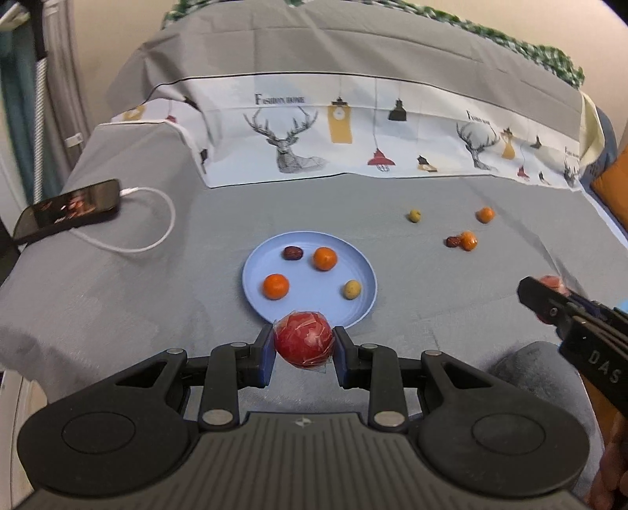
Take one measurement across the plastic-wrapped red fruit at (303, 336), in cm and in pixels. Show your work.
Actual size: about 2.9 cm
Opposite edges: (303, 311), (303, 369)
Size in pixels = 369 - 311 = 58 px
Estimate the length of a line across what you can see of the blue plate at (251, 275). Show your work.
Actual size: about 20.5 cm
Opposite edges: (241, 274), (377, 282)
Size in pixels = sqrt((377 - 241)^2 + (282 - 274)^2) = 136 px
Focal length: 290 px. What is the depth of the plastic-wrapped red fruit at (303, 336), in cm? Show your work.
Distance = focal length * actual size / size in pixels = 290 * 2.9 / 58 = 14.5 cm
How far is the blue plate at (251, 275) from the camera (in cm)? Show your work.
Distance = focal length * actual size / size in pixels = 290 * 20.5 / 136 = 43.7 cm
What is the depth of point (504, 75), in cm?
64.2
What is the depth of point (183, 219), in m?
0.469
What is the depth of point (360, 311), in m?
0.413
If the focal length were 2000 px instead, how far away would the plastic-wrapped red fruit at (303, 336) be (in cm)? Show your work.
Distance = focal length * actual size / size in pixels = 2000 * 2.9 / 58 = 100.0 cm
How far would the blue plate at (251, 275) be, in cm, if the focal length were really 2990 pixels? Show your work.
Distance = focal length * actual size / size in pixels = 2990 * 20.5 / 136 = 450.7 cm
